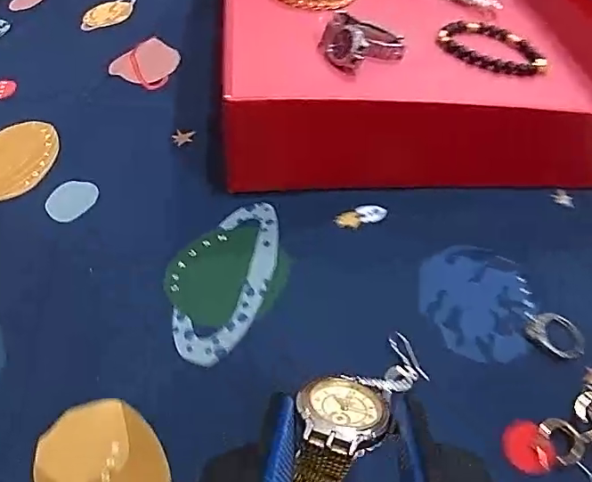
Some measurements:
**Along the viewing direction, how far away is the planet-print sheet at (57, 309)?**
The camera is 19.2 centimeters from the planet-print sheet at (57, 309).

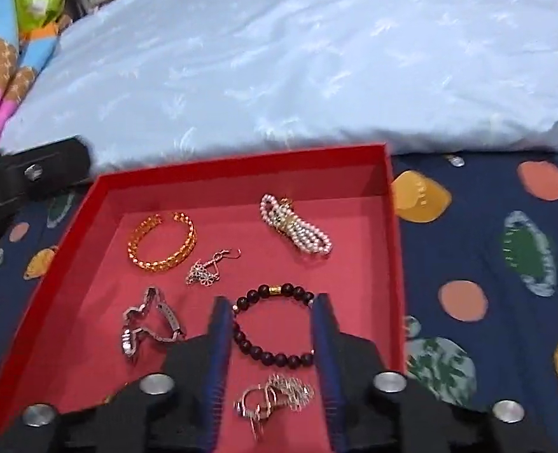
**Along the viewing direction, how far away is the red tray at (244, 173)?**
The camera is 29.4 centimeters from the red tray at (244, 173).

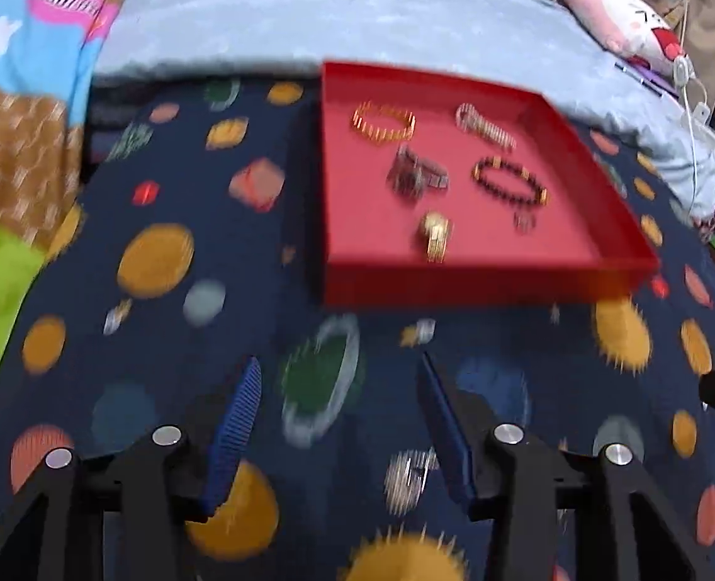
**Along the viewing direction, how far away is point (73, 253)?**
The camera is 21.6 centimeters from point (73, 253).

